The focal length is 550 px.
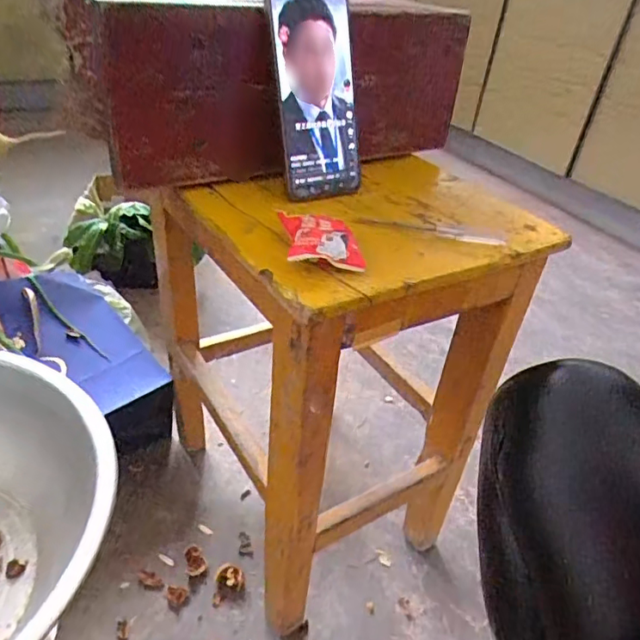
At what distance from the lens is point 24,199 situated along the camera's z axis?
159.3 cm

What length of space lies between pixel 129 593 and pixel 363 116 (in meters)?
0.615

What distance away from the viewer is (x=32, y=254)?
4.937 ft

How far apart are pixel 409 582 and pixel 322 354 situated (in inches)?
18.84

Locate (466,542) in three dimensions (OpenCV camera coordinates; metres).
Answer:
(0.205, 0.311, 0.767)

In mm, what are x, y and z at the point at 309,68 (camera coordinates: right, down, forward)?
(-9, -209, 455)

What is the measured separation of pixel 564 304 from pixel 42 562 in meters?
1.385

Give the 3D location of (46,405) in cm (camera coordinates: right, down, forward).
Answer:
(-26.3, 8.2, 52.6)

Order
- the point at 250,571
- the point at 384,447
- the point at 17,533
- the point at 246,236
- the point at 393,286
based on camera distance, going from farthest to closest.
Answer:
the point at 384,447, the point at 250,571, the point at 17,533, the point at 246,236, the point at 393,286

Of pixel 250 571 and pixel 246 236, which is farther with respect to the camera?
pixel 250 571

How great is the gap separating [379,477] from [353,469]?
0.043 metres

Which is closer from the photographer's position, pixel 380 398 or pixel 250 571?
pixel 250 571

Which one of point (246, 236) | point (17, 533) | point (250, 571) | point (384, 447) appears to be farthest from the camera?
point (384, 447)

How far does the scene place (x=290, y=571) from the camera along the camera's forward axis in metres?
0.568

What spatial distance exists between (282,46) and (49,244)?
1.275 m

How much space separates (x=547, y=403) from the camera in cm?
43.3

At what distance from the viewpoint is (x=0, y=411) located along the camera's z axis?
0.528m

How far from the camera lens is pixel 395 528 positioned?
2.529ft

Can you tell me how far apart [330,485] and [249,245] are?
0.547 meters

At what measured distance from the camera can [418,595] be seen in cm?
70.4

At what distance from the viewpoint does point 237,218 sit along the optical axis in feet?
1.408

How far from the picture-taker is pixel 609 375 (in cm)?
42.0

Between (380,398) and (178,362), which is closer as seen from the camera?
(178,362)
